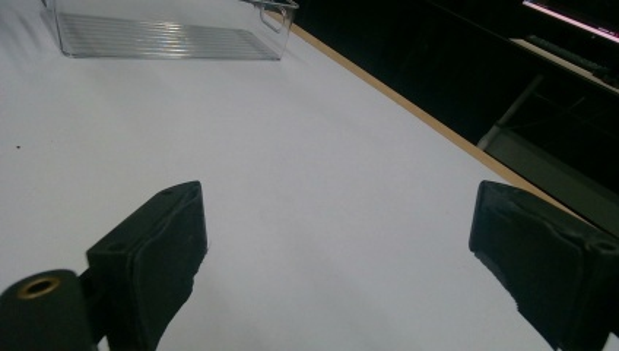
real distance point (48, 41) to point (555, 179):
1.845 m.
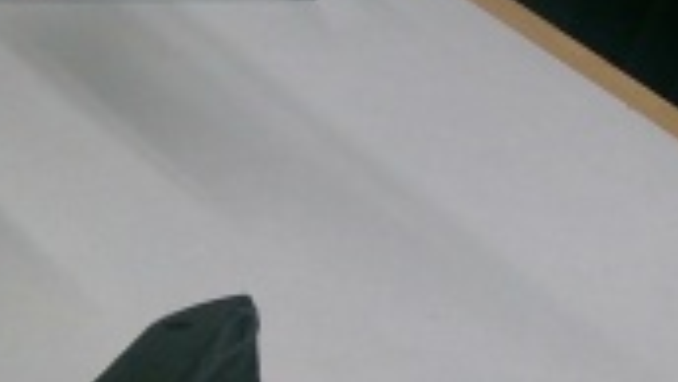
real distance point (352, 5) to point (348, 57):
0.064 m.
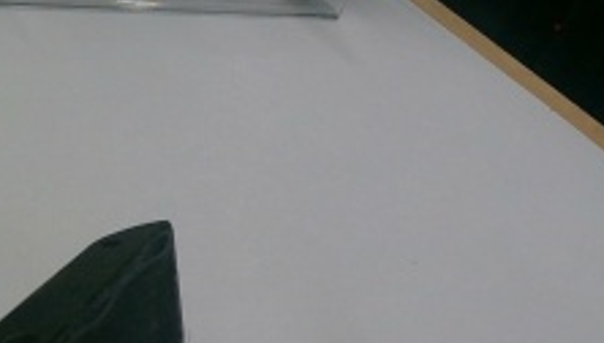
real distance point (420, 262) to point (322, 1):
0.239 m.
